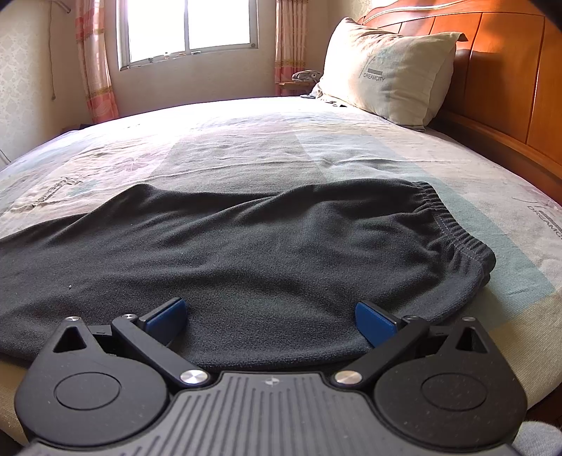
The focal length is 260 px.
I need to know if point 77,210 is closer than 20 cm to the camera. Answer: No.
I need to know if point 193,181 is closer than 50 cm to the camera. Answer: Yes.
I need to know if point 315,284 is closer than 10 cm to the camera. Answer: No.
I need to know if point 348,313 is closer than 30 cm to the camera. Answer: Yes.
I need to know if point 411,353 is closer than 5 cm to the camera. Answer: No.
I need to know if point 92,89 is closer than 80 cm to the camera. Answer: No.
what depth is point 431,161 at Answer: Roughly 37.8 cm.
